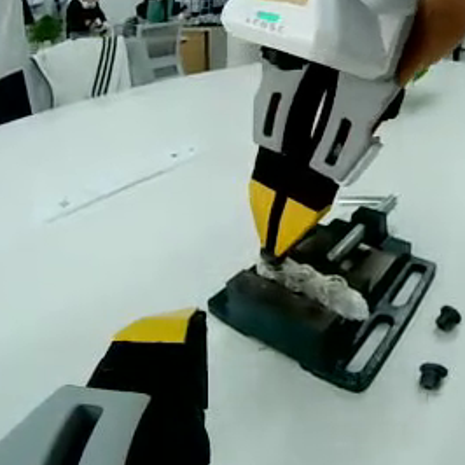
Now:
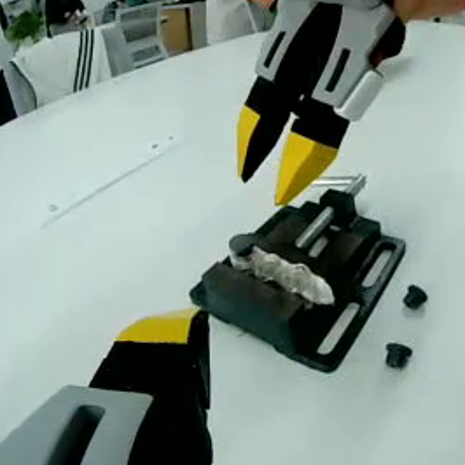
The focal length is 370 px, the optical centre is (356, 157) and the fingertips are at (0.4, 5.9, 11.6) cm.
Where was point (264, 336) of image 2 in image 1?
[290, 352]
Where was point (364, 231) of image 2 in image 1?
[395, 251]
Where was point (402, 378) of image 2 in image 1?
[436, 398]
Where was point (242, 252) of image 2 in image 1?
[273, 261]
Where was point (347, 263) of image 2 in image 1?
[378, 281]
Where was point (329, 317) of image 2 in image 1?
[359, 335]
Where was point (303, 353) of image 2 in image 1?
[331, 372]
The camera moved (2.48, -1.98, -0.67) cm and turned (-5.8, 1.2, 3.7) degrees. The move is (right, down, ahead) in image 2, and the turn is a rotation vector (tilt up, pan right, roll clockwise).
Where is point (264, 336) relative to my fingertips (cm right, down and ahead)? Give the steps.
In image 1: (290, 352)
Lens distortion: too large to triangulate
Depth ≈ 23.6 cm
Right of the camera ≈ -6.6 cm
Down from the camera ≈ 12.8 cm
Offset = (right, down, depth) - fingertips = (-6.6, 12.8, 23.6) - (0.4, 5.9, 11.6) = (-7.0, 6.9, 12.0) cm
Between the fingers? no
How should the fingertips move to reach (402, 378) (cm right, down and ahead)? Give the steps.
In image 1: (436, 398)
Lens distortion: too large to triangulate
Depth ≈ 21.9 cm
Right of the camera ≈ 3.1 cm
Down from the camera ≈ 15.1 cm
Offset = (right, down, depth) - fingertips = (3.1, 15.1, 21.9) - (0.4, 5.9, 11.6) = (2.7, 9.2, 10.3) cm
Between the fingers? no
